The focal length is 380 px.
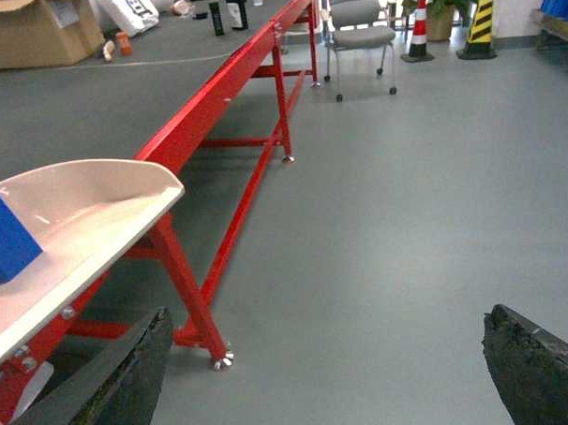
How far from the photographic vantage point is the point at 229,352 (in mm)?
1263

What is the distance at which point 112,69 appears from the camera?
4.699 feet

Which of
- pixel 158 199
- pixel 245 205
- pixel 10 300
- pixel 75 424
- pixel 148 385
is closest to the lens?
pixel 75 424

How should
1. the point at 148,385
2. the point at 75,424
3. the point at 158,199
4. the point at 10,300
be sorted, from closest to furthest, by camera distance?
the point at 75,424
the point at 148,385
the point at 10,300
the point at 158,199

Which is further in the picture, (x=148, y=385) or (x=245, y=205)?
(x=245, y=205)

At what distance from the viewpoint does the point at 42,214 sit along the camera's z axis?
0.375 meters

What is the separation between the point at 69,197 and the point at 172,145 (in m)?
0.529

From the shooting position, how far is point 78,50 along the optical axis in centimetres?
158.2

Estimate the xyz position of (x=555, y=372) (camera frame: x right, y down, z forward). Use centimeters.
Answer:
(5.4, 3.2, 7.2)

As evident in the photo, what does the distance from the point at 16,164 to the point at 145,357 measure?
98.8 centimetres

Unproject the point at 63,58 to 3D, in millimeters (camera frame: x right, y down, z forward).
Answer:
(-897, -628, 1543)

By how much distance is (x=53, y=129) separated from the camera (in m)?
1.005

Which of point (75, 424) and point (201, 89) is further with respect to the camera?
point (201, 89)

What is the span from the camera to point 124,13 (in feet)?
6.072

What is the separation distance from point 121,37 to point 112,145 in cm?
93.4

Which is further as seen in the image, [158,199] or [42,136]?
[42,136]

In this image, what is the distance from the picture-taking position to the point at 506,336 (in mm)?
86

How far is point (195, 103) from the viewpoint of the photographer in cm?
102.0

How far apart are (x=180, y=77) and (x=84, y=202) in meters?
0.973

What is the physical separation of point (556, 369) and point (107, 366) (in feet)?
0.294

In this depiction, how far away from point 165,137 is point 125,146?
9.7 cm

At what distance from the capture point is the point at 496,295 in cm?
137.1

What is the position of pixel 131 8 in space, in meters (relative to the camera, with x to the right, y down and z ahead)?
(-0.764, -1.024, 1.907)
